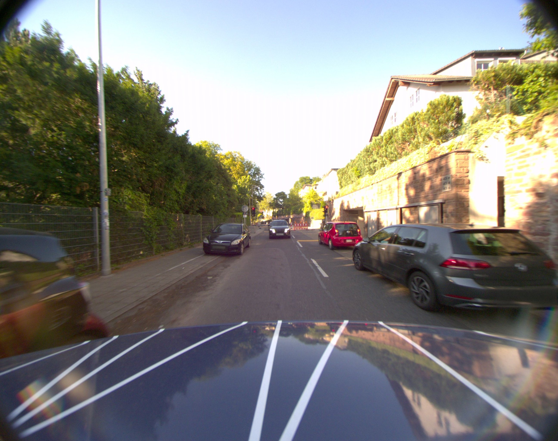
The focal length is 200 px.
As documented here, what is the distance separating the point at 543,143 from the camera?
15.0 feet

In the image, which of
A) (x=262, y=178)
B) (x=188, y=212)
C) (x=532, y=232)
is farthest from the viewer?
(x=262, y=178)

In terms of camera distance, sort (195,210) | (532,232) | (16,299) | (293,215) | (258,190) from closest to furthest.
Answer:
(16,299) → (532,232) → (195,210) → (258,190) → (293,215)

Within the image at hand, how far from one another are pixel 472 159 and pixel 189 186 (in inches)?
509

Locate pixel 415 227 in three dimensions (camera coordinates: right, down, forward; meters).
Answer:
(6.36, 0.22, 9.19)

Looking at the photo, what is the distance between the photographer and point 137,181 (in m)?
7.37

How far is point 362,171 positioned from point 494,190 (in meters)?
10.9

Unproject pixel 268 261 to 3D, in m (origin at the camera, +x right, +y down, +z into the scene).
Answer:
(-0.47, 1.59, 8.06)

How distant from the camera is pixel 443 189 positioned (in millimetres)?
7571

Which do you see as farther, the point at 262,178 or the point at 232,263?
the point at 262,178

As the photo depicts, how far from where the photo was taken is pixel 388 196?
11465 mm

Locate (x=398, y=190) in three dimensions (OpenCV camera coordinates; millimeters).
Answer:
(6305, -1690, 10431)

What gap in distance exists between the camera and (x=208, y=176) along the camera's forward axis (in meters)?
14.4

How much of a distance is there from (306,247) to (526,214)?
8.42 metres

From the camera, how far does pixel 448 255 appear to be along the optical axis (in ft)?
9.45

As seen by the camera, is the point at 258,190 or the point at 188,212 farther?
the point at 258,190

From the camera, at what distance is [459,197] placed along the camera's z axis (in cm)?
699

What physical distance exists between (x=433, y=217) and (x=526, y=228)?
2974mm

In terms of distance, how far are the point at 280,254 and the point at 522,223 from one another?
25.8 feet

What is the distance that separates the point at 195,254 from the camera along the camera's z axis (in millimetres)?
9742

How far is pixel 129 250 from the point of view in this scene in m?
7.00

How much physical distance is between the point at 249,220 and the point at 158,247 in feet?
96.0

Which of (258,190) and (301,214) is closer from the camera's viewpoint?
(301,214)
